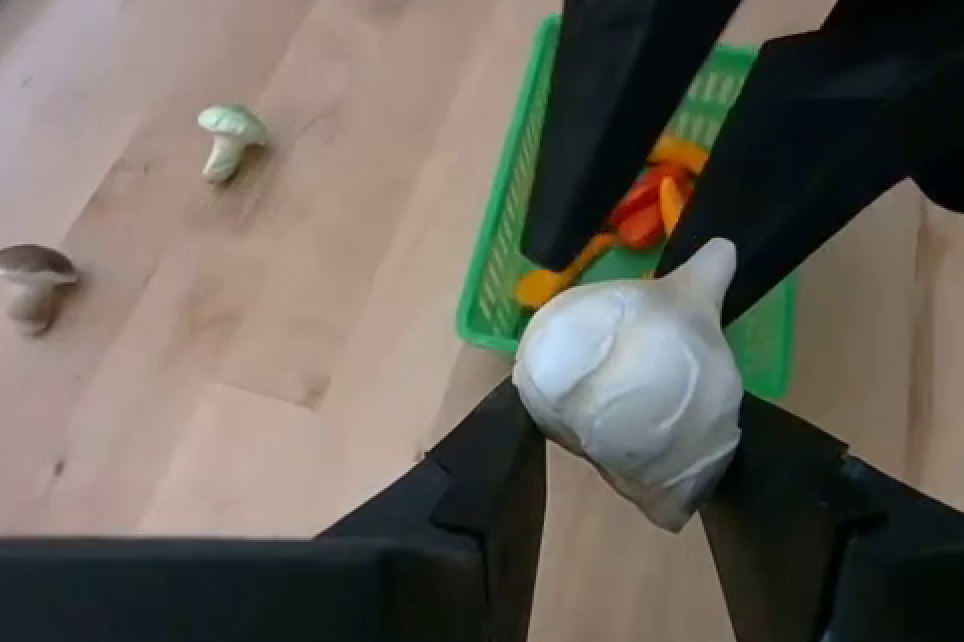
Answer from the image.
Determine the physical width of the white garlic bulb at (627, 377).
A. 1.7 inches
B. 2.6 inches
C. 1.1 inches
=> C
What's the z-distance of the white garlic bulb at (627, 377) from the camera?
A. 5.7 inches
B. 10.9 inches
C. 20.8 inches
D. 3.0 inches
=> D
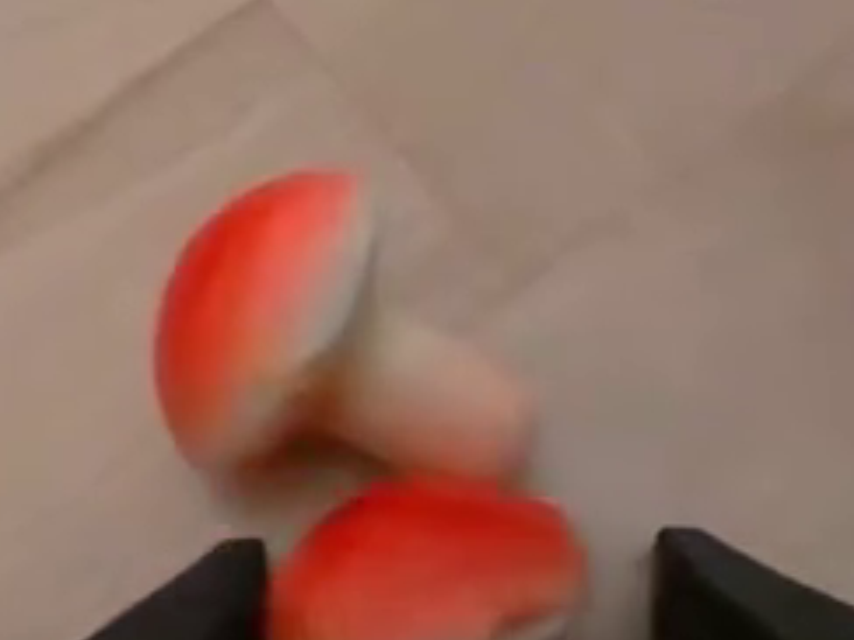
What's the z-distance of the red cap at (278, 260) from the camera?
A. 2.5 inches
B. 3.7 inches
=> B
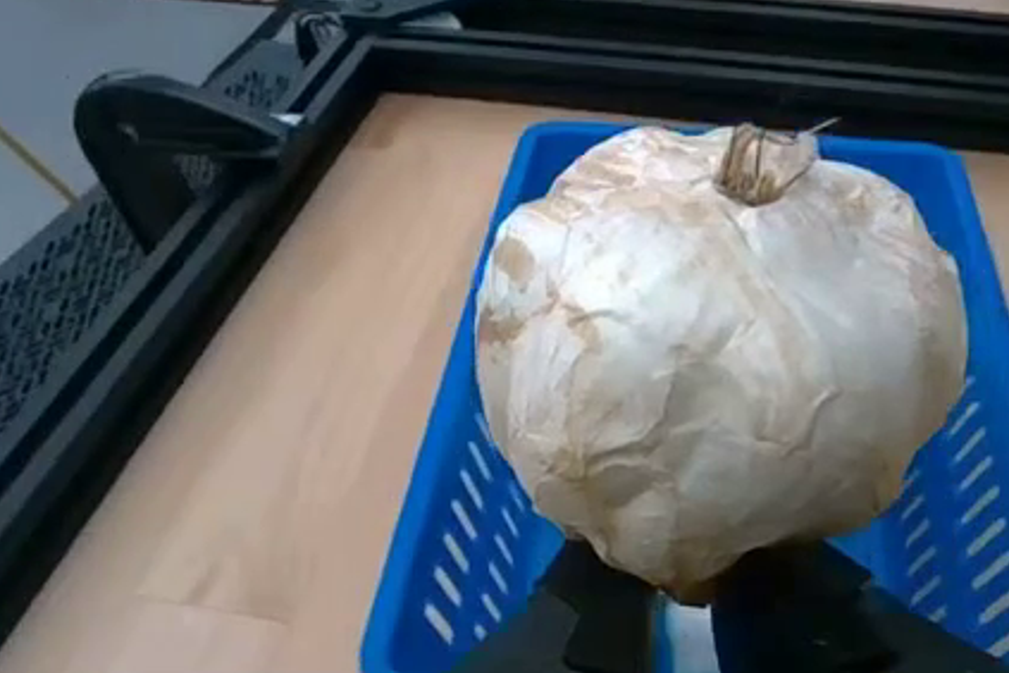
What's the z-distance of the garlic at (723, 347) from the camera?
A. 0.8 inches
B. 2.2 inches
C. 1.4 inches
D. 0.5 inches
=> B
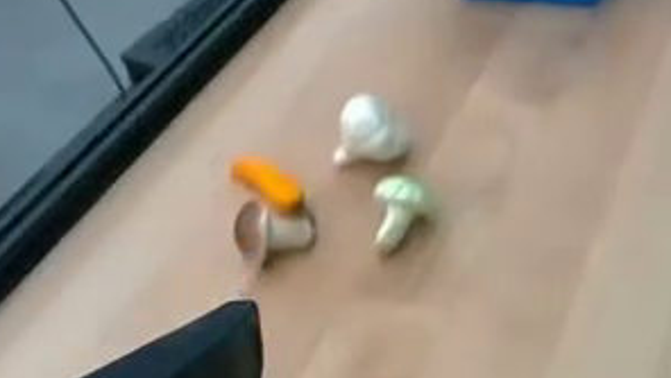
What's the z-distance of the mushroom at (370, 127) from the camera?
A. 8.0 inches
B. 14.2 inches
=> B
